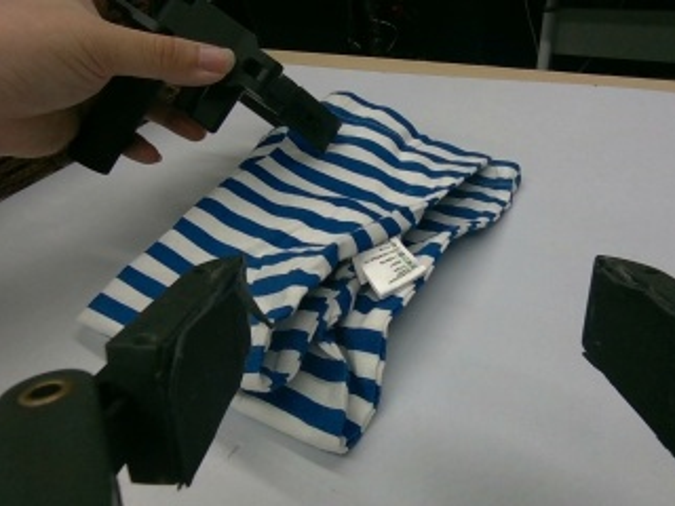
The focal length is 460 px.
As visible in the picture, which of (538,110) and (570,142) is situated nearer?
(570,142)

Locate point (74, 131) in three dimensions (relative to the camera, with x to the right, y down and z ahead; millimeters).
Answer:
(-138, -64, 253)

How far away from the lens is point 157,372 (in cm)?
6.5

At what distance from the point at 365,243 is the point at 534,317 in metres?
0.08

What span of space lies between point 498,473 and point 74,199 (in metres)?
0.33

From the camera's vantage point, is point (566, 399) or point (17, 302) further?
point (17, 302)

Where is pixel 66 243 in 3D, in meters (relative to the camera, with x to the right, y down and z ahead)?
(-0.170, -0.006, 0.302)

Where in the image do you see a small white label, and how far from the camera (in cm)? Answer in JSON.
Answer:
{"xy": [395, 264], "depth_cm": 19.8}

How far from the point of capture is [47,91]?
21.4cm

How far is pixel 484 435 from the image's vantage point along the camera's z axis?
0.17 m

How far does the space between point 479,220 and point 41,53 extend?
0.21 meters

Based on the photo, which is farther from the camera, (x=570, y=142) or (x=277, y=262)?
(x=570, y=142)

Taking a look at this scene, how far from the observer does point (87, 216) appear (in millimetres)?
325

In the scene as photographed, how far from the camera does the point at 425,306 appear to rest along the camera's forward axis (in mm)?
217

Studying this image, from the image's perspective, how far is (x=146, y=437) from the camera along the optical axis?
68mm

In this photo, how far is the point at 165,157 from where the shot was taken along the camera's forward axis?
379mm

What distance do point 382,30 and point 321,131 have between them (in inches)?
75.49

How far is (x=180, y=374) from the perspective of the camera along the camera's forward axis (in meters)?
0.07
